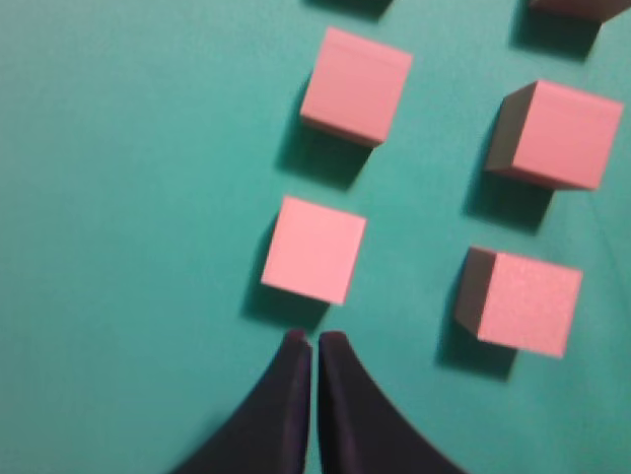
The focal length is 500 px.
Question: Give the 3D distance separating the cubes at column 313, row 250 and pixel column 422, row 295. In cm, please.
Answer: The distance is about 5.7 cm.

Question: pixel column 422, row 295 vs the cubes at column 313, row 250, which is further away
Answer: The more distant is pixel column 422, row 295.

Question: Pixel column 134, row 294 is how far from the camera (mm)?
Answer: 205 mm from the camera.

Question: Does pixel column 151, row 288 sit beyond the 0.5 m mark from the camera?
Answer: No.

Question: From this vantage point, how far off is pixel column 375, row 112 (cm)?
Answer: I'd estimate 16.4 cm.

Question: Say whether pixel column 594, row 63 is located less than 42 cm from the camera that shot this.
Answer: Yes.

